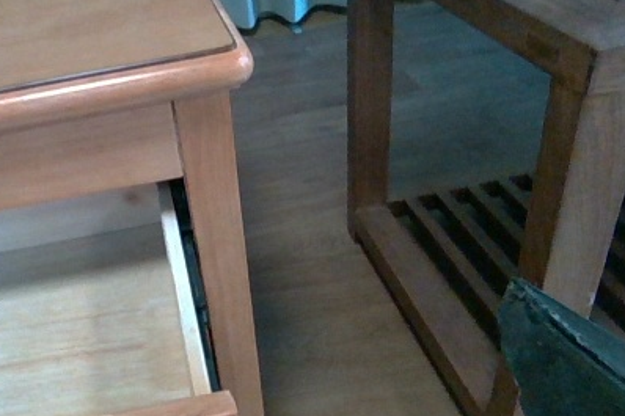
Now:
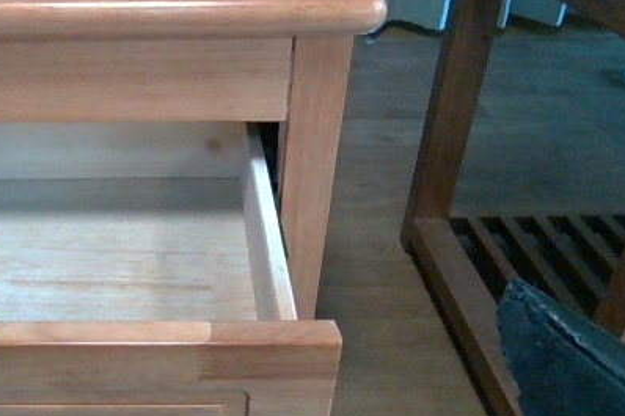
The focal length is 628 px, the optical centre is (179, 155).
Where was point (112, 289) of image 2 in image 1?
[49, 364]
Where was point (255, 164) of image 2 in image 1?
[164, 219]
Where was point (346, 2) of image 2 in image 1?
[211, 63]
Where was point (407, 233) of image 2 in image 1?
[352, 224]
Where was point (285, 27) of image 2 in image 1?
[158, 96]
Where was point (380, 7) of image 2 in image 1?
[246, 61]
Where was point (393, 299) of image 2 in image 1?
[347, 291]
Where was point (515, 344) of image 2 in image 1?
on the gripper
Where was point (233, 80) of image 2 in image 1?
[123, 150]
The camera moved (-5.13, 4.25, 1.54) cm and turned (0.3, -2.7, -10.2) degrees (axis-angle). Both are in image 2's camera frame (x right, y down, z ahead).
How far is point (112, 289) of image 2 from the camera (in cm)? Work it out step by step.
Same point in image 1: (49, 364)
Lens distortion: small
Without the rotation = (49, 364) rotated by (-0.3, 2.7, 10.2) degrees = (44, 342)
Parallax in x = 44 − 112 = -68 px
Pixels from centre = 44 − 179 = -135 px
Depth = (focal length × move right − pixels from centre × move ahead) / parallax = (628 × (-5.13) − (-135) × 1.54) / (-68) = (-3221.64 − (-207.9)) / (-68) = -3013.74 / (-68) = 44.3 cm
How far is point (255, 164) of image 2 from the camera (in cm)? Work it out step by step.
Same point in image 1: (164, 219)
Lens distortion: small
Without the rotation = (164, 219) rotated by (-0.3, 2.7, 10.2) degrees = (182, 221)
Parallax in x = 182 − 255 = -73 px
Pixels from centre = 182 − 179 = 3 px
Depth = (focal length × move right − pixels from centre × move ahead) / parallax = (628 × (-5.13) − 3 × 1.54) / (-73) = (-3221.64 − 4.62) / (-73) = -3226.26 / (-73) = 44.2 cm
